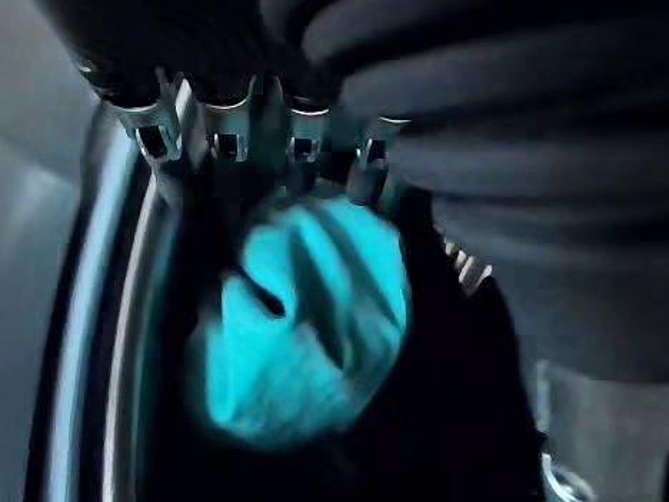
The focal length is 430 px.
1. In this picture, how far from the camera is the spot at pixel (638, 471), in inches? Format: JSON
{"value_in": 3.4}
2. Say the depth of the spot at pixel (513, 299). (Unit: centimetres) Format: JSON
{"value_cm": 6.7}
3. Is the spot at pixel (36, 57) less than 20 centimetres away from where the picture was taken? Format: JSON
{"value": true}
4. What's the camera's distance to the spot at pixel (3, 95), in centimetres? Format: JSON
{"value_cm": 13.8}
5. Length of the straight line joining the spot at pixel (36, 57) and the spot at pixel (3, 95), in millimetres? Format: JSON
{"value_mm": 17}
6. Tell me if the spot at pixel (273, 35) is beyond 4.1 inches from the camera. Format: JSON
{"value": false}
